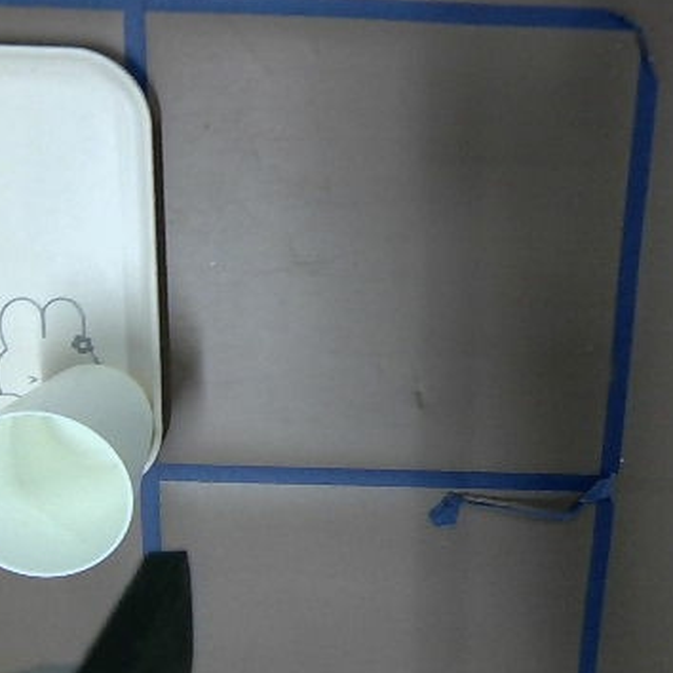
Lining my fingers up with the cup at (x=42, y=480) takes a sideways move of 18.9 centimetres to the left.
The fingertips would draw even with the cup at (x=42, y=480) after a forward move of 26.2 centimetres.
